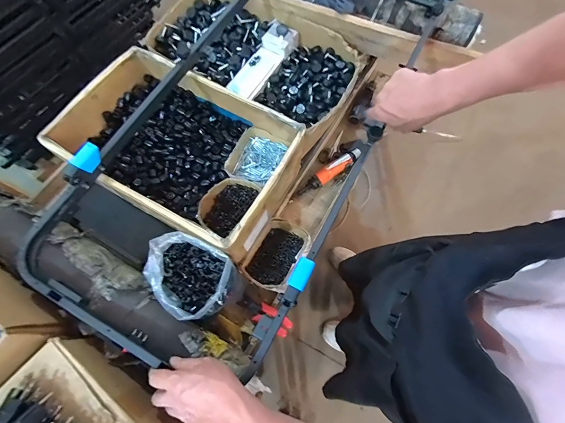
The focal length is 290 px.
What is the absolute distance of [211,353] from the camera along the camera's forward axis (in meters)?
0.53

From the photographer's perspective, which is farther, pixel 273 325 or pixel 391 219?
pixel 391 219

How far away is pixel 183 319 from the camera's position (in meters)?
0.55

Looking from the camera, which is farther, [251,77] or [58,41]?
[58,41]

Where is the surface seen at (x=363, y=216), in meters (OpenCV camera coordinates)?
(0.409, 0.028, 1.497)

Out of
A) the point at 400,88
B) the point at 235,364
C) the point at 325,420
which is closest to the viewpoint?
the point at 400,88

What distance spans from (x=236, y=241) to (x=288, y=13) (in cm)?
70.4

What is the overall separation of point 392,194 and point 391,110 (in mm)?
1128

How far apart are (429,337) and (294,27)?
90.1 cm

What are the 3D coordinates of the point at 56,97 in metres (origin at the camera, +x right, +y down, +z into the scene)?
(-1.261, -0.635, 1.647)

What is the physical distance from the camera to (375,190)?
1547 mm

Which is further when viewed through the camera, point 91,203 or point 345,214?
point 345,214

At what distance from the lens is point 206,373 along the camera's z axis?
43.4cm

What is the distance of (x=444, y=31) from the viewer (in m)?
0.83

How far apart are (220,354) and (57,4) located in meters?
1.47

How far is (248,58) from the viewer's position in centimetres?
89.3

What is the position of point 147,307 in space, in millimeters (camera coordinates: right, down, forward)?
(-252, 179, 551)

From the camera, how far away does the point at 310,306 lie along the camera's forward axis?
4.578ft

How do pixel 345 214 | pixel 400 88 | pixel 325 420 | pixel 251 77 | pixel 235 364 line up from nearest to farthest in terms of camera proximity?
pixel 400 88, pixel 235 364, pixel 251 77, pixel 325 420, pixel 345 214

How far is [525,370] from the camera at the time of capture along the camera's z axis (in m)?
0.24

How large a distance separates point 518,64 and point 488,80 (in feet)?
0.11

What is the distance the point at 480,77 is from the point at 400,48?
1.738ft

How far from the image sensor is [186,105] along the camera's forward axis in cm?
81.7
